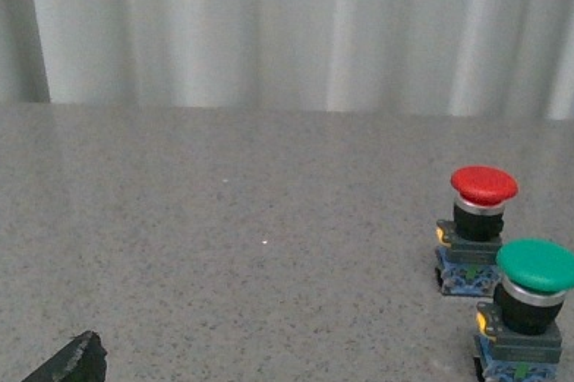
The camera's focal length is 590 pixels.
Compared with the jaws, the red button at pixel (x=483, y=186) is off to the right.
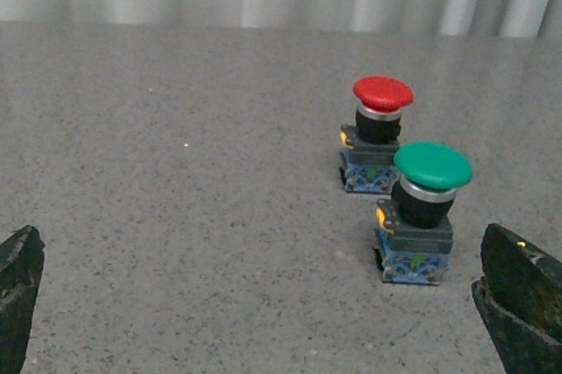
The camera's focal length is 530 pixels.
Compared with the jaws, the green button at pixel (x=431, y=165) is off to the right.
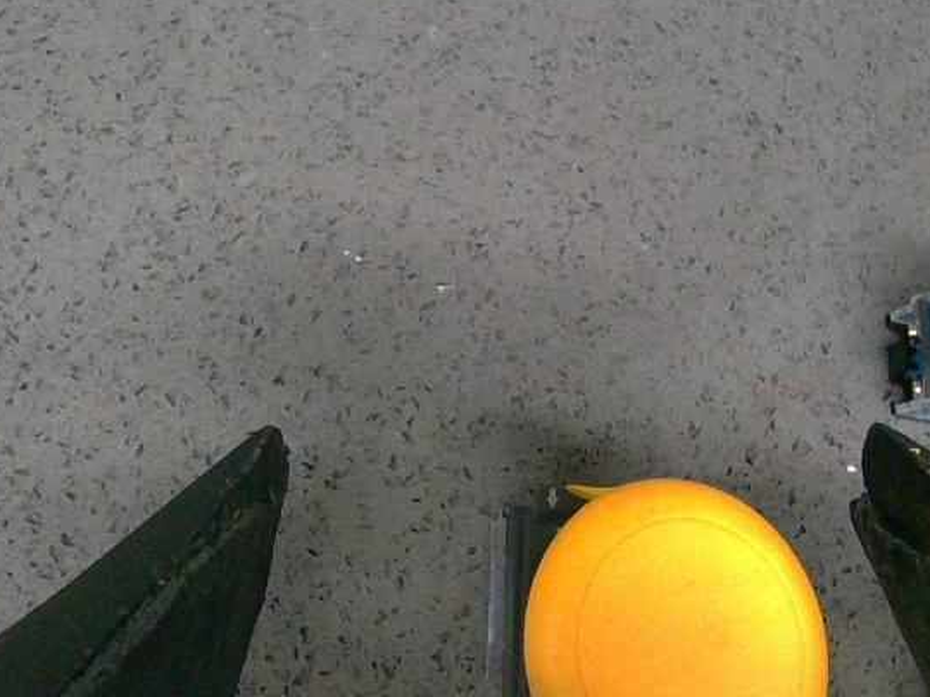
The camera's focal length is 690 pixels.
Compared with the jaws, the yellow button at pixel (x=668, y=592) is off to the right.
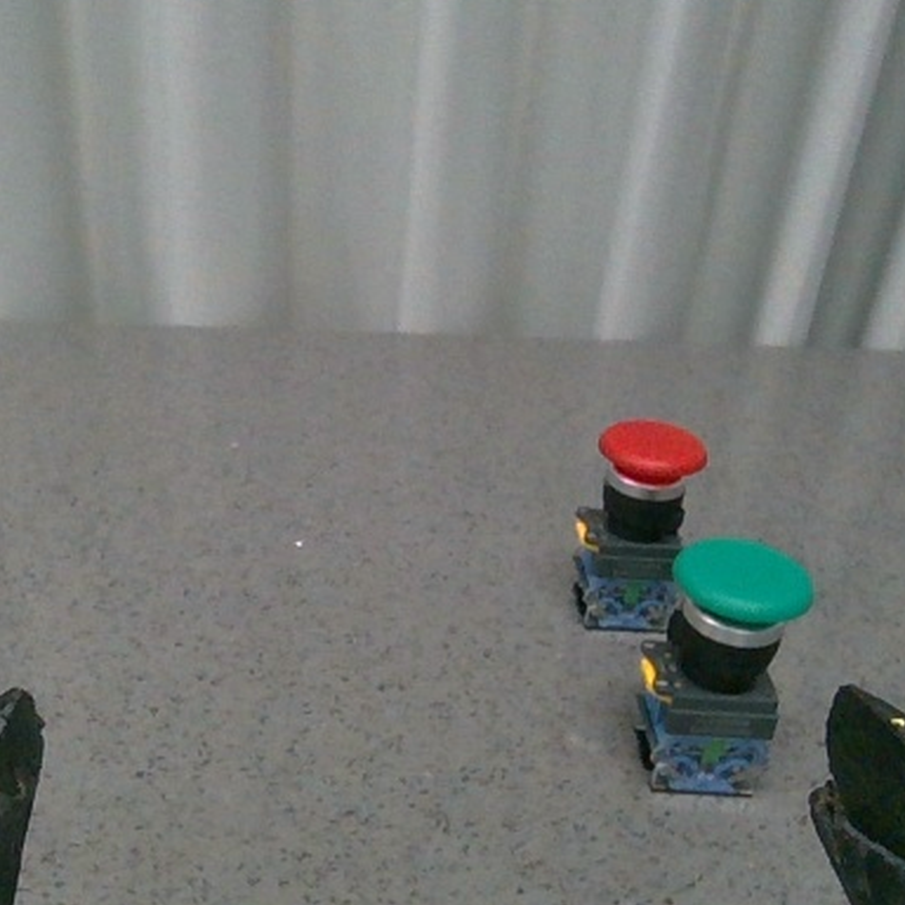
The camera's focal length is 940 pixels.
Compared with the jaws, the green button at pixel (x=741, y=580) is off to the right.
